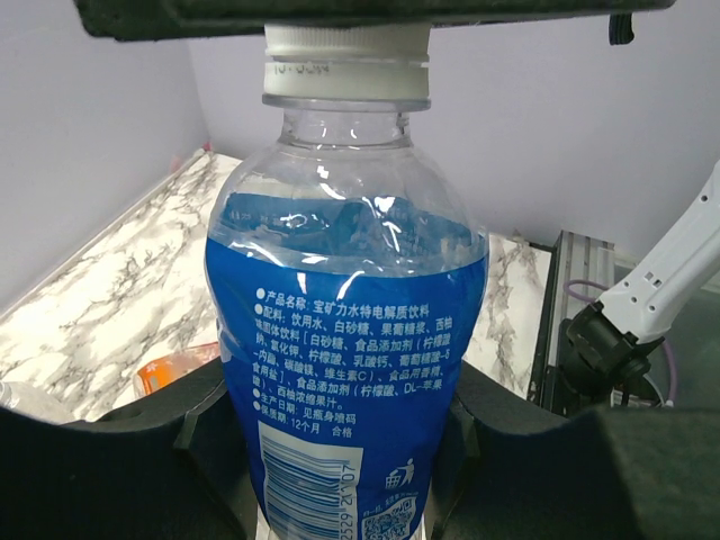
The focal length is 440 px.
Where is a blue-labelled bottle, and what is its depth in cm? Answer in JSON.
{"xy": [345, 258], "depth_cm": 7.6}
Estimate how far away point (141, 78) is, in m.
0.73
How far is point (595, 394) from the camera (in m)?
0.56
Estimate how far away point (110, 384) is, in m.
0.56
